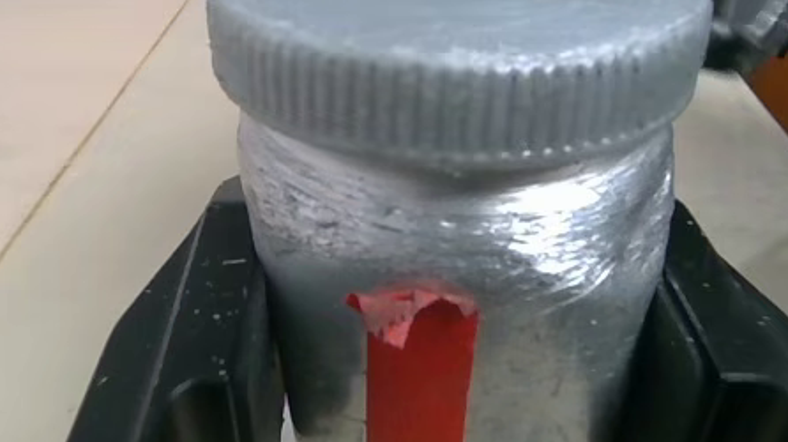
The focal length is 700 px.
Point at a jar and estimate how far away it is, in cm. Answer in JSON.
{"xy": [520, 172], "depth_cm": 5.4}
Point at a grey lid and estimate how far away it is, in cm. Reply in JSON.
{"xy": [449, 41], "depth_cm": 5.2}
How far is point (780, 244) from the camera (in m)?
0.274
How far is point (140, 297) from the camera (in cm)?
6.7
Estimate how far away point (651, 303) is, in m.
0.068
